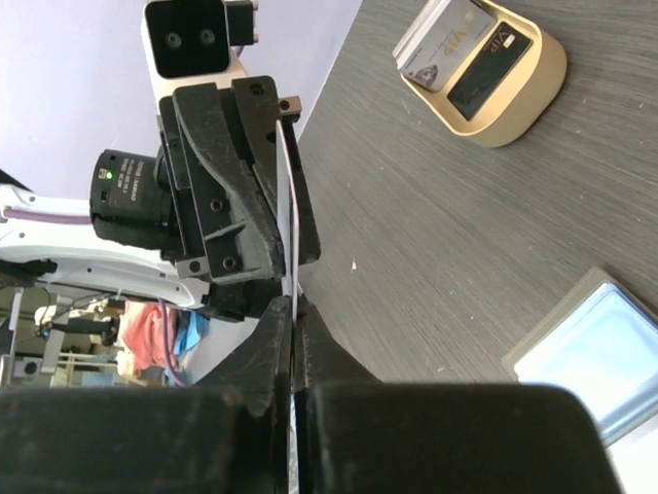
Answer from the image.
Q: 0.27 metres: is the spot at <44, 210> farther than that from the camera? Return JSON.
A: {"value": true}
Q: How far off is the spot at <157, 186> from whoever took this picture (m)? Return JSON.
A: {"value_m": 0.290}
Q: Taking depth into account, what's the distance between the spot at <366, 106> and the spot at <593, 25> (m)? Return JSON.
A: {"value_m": 0.306}
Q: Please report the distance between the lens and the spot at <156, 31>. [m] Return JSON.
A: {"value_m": 0.223}
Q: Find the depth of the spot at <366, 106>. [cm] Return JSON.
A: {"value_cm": 62.5}
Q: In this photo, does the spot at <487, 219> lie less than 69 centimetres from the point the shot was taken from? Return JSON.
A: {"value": true}
